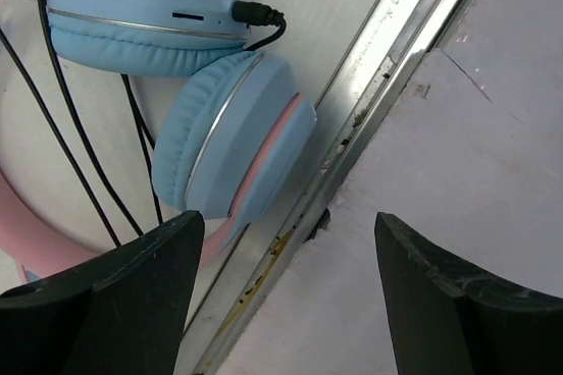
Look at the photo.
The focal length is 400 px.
Spin the picture a full turn in its own plane. Which side of the blue ear cup seen at <115, 19> is the pink headband seen at <10, 224> on then, right or left?

left

In the picture, if the blue ear cup seen at <115, 19> slid a little to the right, would the sideways gap between the blue ear cup seen at <115, 19> and the pink headband seen at <10, 224> widen?

yes

